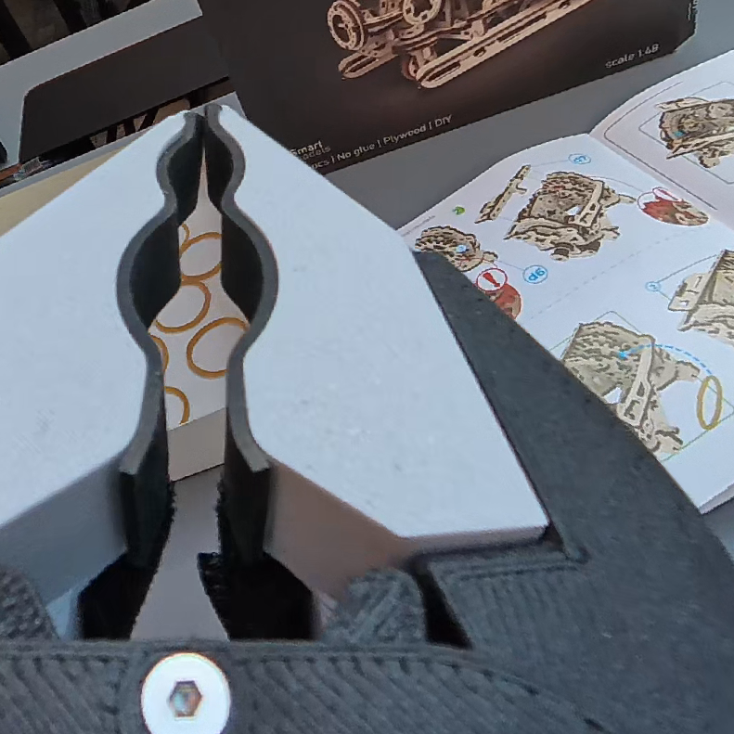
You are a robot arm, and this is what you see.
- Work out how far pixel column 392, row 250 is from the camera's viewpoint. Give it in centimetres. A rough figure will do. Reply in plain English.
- The camera is separated from pixel column 392, row 250 by 10 cm.
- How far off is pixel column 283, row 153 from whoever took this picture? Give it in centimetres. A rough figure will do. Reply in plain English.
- Pixel column 283, row 153 lies at roughly 11 cm from the camera.
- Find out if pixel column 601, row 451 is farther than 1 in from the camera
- Yes
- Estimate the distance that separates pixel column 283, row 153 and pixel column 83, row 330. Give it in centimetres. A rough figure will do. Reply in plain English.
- The distance separating pixel column 283, row 153 and pixel column 83, row 330 is roughly 5 cm.
